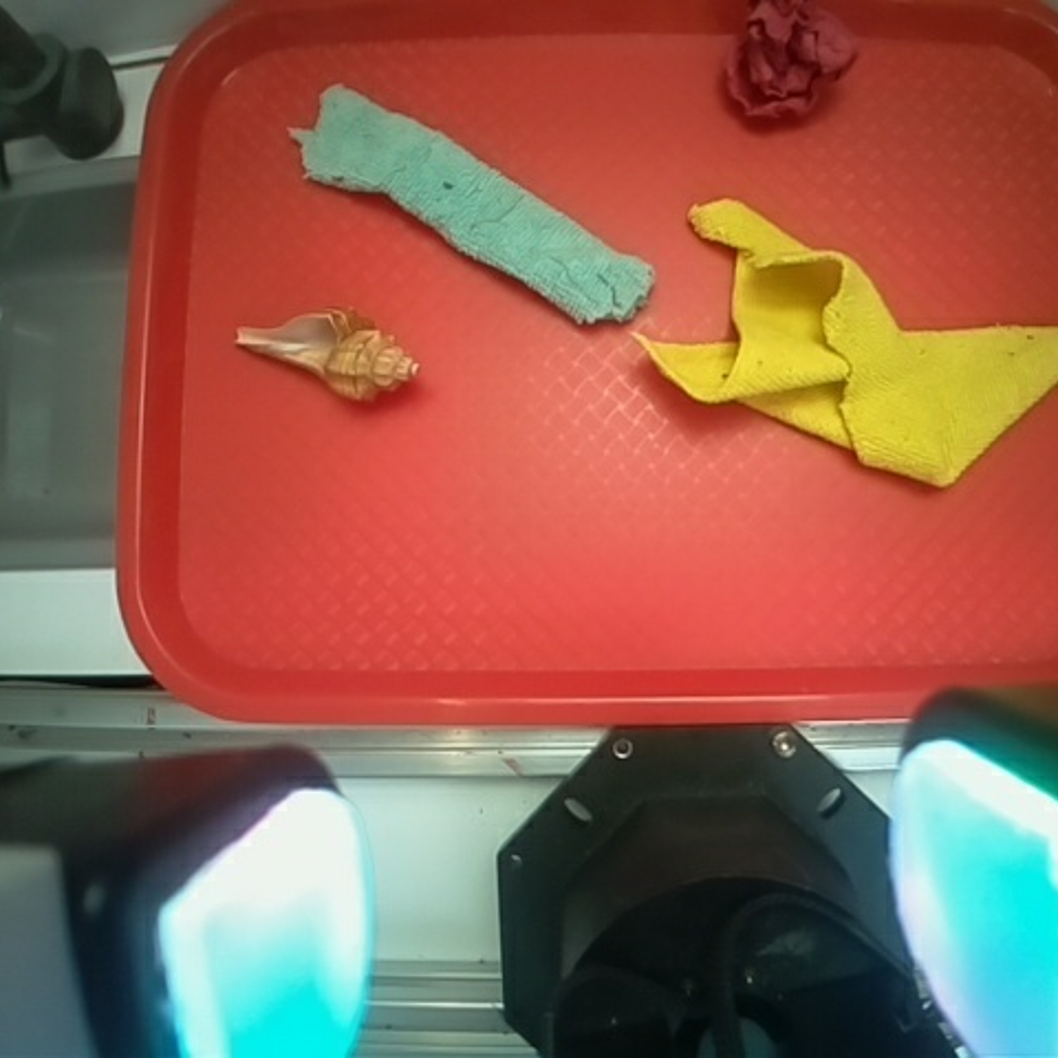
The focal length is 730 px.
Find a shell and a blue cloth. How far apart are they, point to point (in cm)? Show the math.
Shell: at (333, 351), depth ≈ 25.5 cm
Blue cloth: at (479, 203), depth ≈ 27.3 cm
Offset in the image plane ≈ 7.7 cm
Depth offset = 27.3 − 25.5 = 1.8 cm
Straight-line distance = √(offset in the image plane² + depth offset²) = √(7.7² + 1.8²) = 7.9 cm
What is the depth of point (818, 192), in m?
0.287
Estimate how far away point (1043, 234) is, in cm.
29.0
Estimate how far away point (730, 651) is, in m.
0.276
